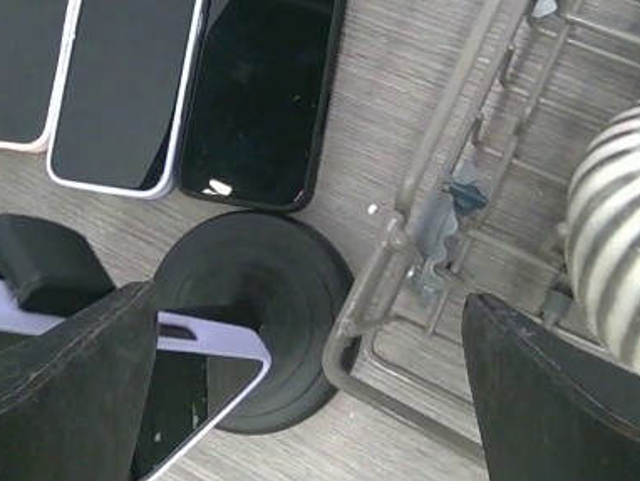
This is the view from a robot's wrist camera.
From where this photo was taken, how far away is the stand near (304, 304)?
Close to 31.9 cm.
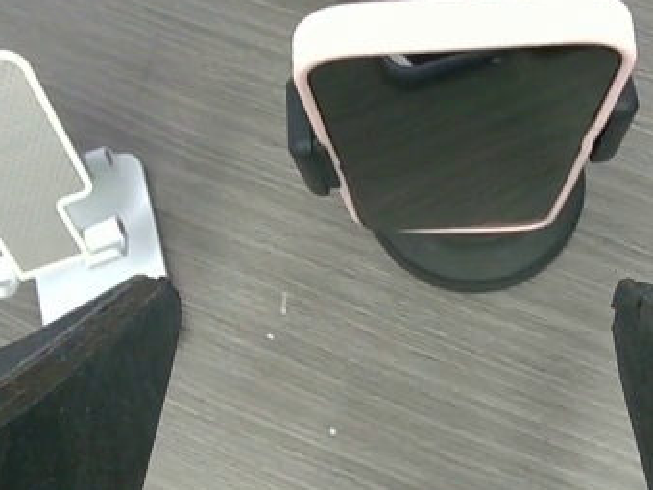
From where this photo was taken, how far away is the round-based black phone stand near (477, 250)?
Close to 35.8 cm.
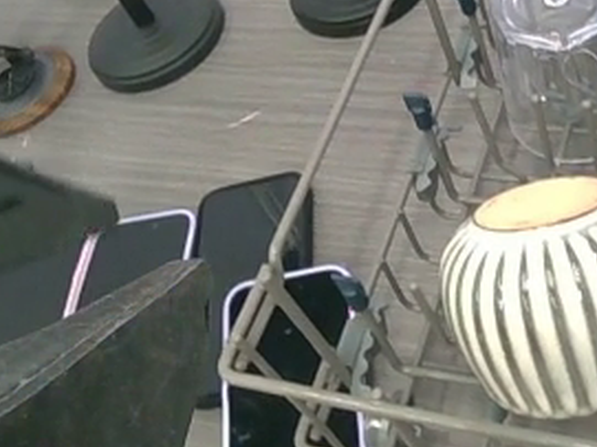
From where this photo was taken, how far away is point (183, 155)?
Close to 62.3 cm.
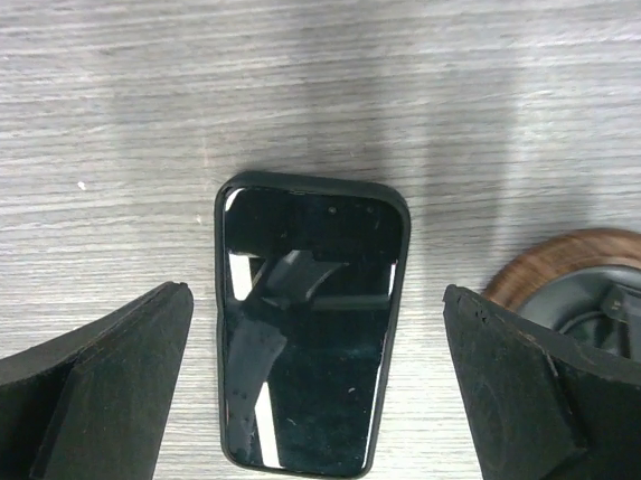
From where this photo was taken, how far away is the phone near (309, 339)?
Close to 18.7 cm.
